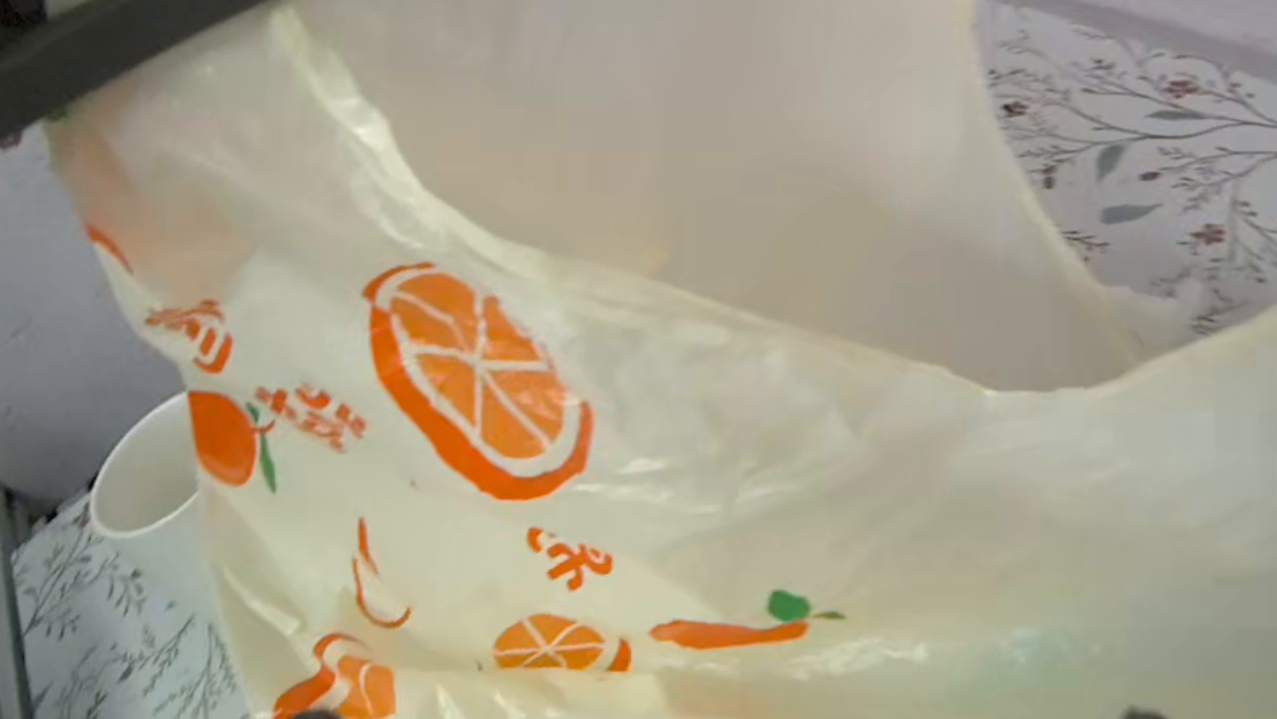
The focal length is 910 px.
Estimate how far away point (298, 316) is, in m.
0.170
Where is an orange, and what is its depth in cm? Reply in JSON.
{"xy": [473, 386], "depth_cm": 16.4}
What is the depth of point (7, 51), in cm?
13.8
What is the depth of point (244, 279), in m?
0.168
